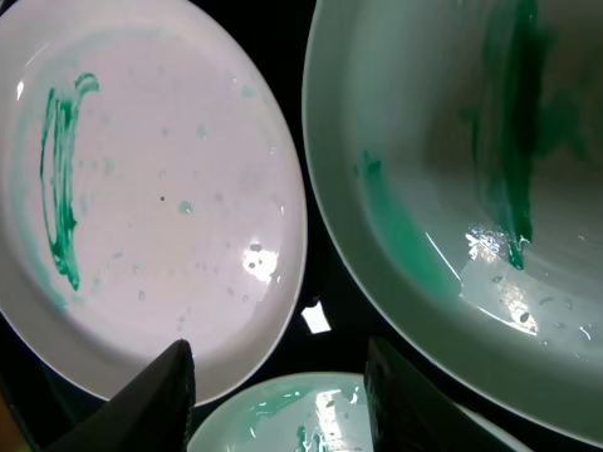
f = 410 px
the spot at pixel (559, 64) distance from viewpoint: 4.5 in.
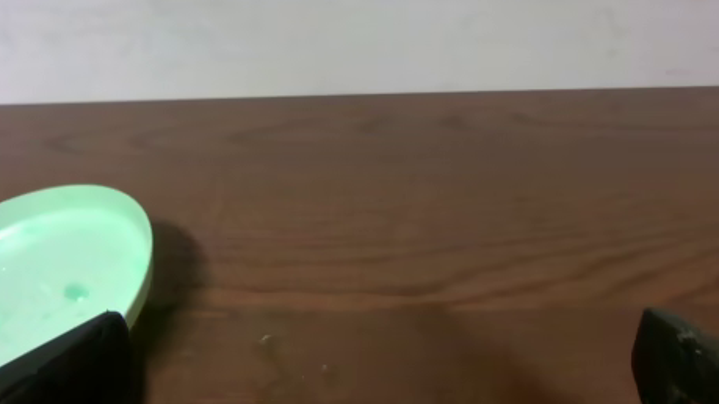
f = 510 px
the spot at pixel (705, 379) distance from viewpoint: 2.9 in.
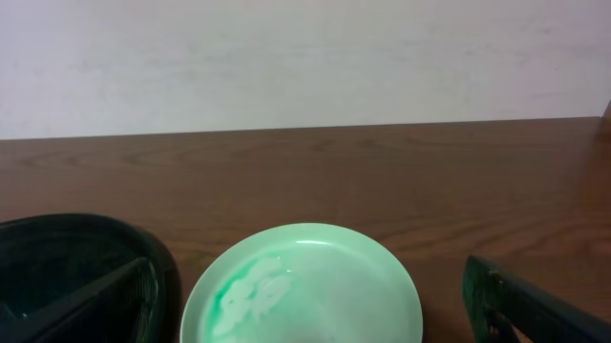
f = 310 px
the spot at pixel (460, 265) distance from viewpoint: 11.9 in.
